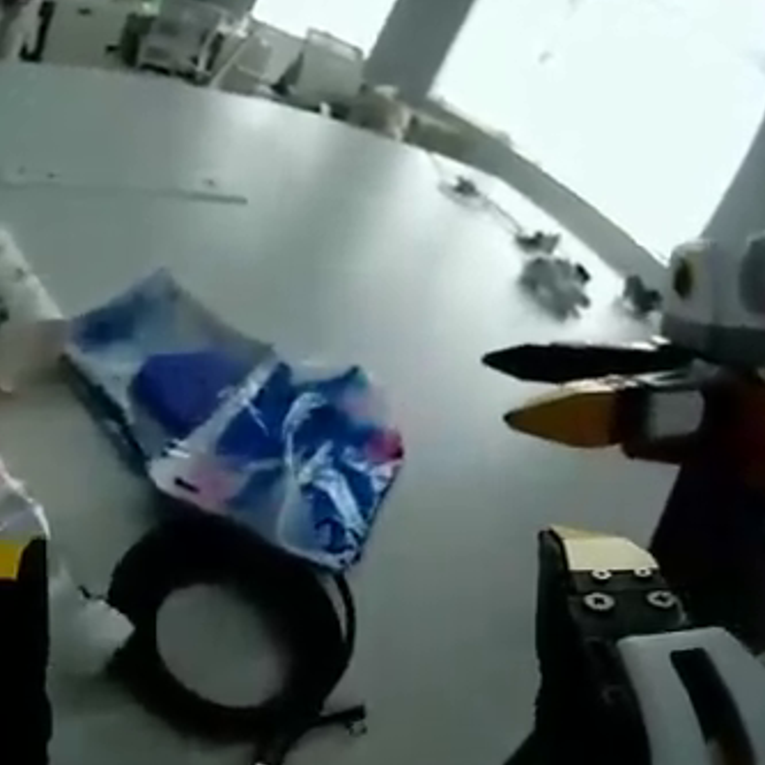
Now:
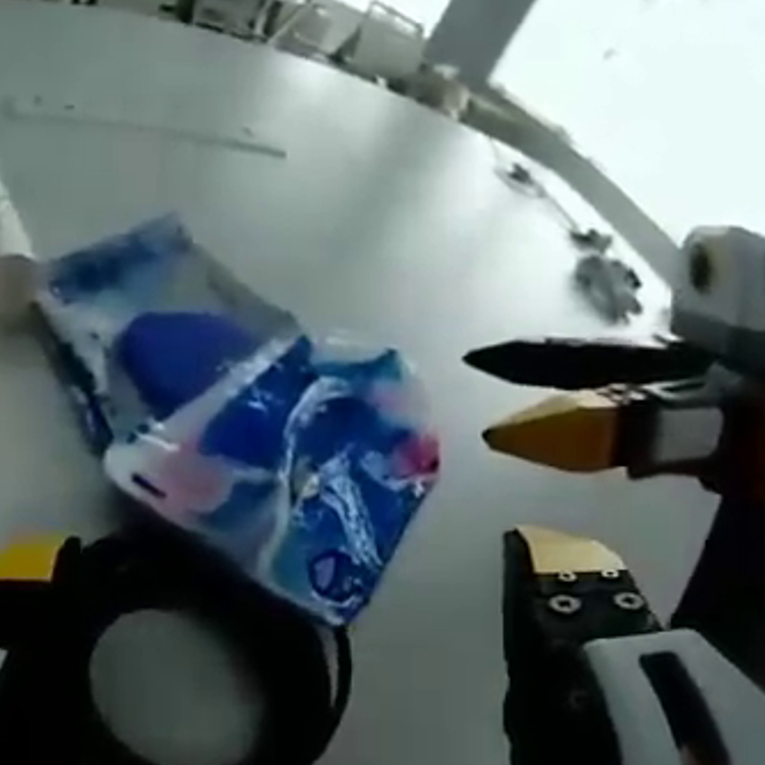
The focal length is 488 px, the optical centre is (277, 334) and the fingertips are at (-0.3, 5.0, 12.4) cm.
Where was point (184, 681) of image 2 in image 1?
[231, 628]
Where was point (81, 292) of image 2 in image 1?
[97, 343]
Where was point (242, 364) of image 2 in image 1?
[237, 389]
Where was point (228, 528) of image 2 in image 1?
[250, 507]
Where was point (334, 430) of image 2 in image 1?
[316, 432]
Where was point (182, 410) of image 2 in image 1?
[197, 429]
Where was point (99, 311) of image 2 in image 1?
[116, 357]
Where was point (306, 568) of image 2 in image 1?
[311, 532]
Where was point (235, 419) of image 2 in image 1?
[240, 430]
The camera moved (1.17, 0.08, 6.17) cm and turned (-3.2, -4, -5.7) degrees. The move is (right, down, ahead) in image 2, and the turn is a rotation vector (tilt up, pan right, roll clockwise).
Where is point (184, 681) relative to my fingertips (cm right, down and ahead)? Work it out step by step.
Same point in image 1: (231, 628)
Lens distortion: too large to triangulate
Depth: about 13.9 cm
Right of the camera: about -3.3 cm
Down from the camera: about 12.3 cm
From the fingertips = (right, down, depth) - fingertips = (-3.3, 12.3, 13.9) - (-0.3, 5.0, 12.4) = (-3.0, 7.3, 1.5) cm
Between the fingers? no
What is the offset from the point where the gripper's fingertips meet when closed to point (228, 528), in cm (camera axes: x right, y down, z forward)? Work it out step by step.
Same point in image 1: (250, 507)
Lens distortion: small
Without the rotation = (250, 507) rotated by (3.2, 4, 5.7) degrees = (269, 475)
Disparity in y = 475 - 528 = -53 px
Pixels from centre = 475 - 334 = 141 px
Depth = (focal length * move down - pixels from centre * move ahead) / disparity = (488 * 0.08 - 141 * 6.17) / (-53) = (39.04 - 869.97) / (-53) = -830.93 / (-53) = 15.7 cm
Right of the camera: about -1.7 cm
Down from the camera: about 6.6 cm
From the fingertips = (right, down, depth) - fingertips = (-1.7, 6.6, 15.7) - (-0.3, 5.0, 12.4) = (-1.4, 1.6, 3.3) cm
Between the fingers? no
